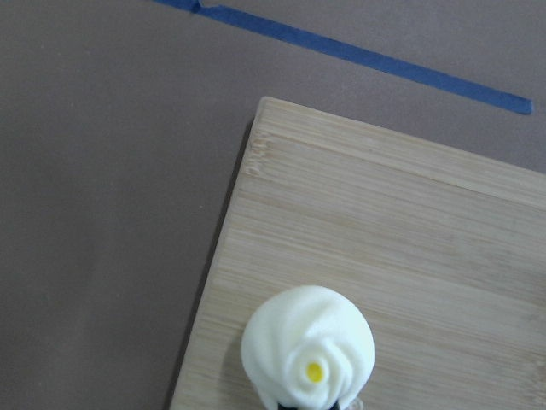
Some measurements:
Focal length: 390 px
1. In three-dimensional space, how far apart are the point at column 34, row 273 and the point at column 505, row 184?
23.5 centimeters
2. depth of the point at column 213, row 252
19.5 centimeters
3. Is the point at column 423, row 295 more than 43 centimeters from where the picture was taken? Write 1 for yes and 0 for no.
0
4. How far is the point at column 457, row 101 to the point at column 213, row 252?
15.8 centimeters
